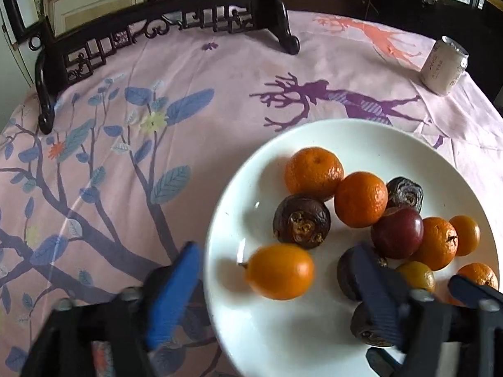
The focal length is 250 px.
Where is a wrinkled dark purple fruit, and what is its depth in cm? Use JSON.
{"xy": [302, 221], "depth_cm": 16.3}
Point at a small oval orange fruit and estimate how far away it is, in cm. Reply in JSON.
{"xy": [280, 271], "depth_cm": 13.8}
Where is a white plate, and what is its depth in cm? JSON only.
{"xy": [316, 369], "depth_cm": 13.1}
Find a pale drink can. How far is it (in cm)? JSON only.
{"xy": [444, 65], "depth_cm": 29.7}
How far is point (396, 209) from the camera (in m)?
0.162
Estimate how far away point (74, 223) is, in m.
0.173
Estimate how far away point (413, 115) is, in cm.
29.0
